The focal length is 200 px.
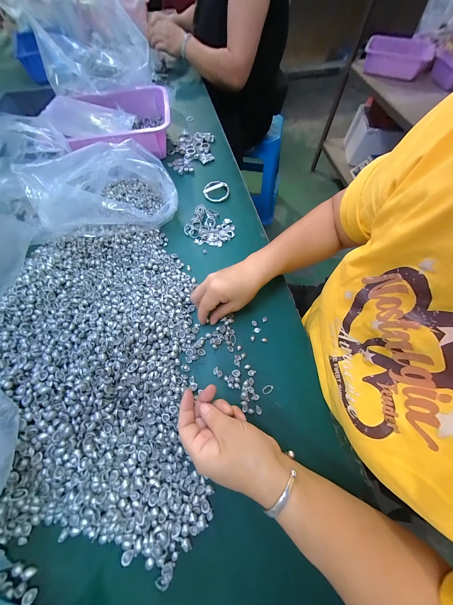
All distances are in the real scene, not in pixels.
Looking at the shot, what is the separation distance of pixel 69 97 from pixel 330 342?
2.745 feet

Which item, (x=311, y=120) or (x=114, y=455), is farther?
(x=311, y=120)

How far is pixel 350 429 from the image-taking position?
0.656 feet

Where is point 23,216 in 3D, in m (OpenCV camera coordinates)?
(-0.454, -0.193, 0.442)

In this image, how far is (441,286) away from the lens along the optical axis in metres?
0.151

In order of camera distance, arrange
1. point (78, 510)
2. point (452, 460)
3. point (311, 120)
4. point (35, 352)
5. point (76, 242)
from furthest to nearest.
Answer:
point (311, 120), point (76, 242), point (35, 352), point (78, 510), point (452, 460)

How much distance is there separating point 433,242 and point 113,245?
448mm

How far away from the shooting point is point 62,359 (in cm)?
28.9

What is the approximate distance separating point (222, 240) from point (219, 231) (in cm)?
2.3

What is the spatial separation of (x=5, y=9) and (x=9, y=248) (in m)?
1.346

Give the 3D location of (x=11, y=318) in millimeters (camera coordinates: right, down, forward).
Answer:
(-338, 25, 310)

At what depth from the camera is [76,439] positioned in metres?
0.248

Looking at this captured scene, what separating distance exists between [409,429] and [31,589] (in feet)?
1.339

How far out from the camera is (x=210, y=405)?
0.769 feet

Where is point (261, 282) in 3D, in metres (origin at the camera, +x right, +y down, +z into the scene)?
(0.053, -0.031, 0.300)

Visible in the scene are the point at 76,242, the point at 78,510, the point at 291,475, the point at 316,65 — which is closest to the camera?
the point at 291,475

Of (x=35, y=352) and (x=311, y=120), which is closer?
(x=35, y=352)

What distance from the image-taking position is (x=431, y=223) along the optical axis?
15.4 cm

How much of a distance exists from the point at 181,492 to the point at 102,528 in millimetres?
94

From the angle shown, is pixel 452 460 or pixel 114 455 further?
pixel 114 455

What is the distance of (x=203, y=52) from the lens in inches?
24.01

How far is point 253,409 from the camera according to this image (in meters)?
0.277

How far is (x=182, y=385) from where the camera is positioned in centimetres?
29.0
